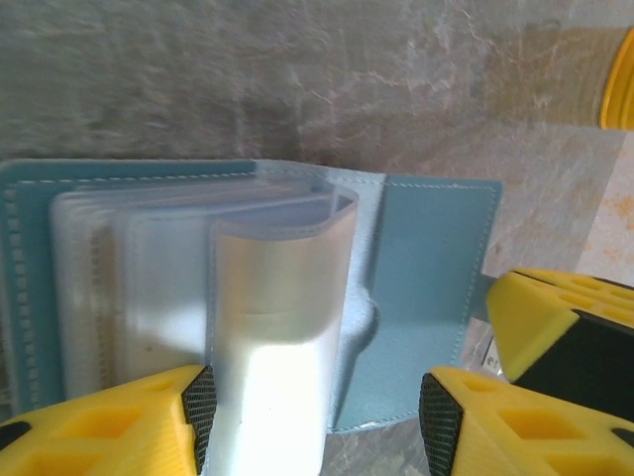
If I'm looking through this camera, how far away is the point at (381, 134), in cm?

14.6 centimeters

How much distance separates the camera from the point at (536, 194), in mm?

305 millimeters

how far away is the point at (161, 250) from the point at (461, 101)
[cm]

15.4 centimeters

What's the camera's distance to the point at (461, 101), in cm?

17.9 centimeters

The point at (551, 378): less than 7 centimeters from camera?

No

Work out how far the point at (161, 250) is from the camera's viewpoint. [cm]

8.3 centimeters

